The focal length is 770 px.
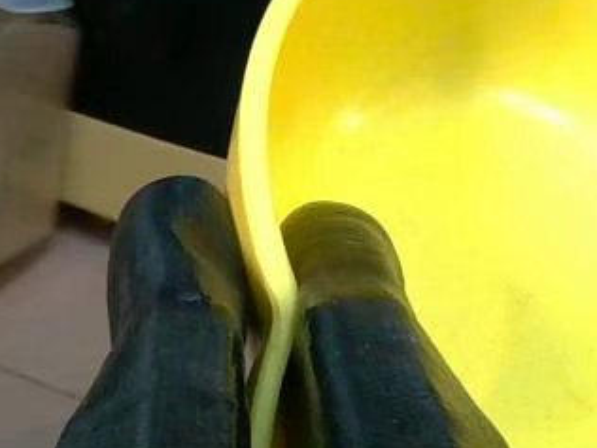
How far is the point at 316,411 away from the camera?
0.06m

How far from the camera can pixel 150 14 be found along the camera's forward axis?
29.5 cm

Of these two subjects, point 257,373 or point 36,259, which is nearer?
point 257,373

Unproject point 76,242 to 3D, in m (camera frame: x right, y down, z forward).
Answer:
(-0.102, 0.009, 0.340)

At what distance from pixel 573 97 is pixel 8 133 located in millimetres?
186

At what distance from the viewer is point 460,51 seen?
0.480ft

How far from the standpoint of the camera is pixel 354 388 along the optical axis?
0.205ft

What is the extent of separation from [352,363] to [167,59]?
0.837 feet

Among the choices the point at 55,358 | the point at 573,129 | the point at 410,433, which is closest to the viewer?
the point at 410,433

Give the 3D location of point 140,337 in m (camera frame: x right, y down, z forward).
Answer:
(-0.013, 0.010, 0.064)

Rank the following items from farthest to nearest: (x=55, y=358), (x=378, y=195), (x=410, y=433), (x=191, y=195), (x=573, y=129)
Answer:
(x=55, y=358) → (x=573, y=129) → (x=378, y=195) → (x=191, y=195) → (x=410, y=433)

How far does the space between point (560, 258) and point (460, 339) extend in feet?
0.10

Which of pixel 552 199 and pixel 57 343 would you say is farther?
pixel 57 343

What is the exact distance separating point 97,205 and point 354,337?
0.28m

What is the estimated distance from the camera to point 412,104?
0.477ft

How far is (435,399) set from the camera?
0.06 metres

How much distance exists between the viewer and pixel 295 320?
7.5 centimetres

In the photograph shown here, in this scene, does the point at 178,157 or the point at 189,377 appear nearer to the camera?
the point at 189,377

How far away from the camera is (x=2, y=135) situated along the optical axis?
256 millimetres

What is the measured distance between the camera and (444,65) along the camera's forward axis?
0.15 metres

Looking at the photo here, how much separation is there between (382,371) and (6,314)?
253mm

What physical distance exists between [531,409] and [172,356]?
3.70 inches

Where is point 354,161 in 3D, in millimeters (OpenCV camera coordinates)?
(10, -11, 136)
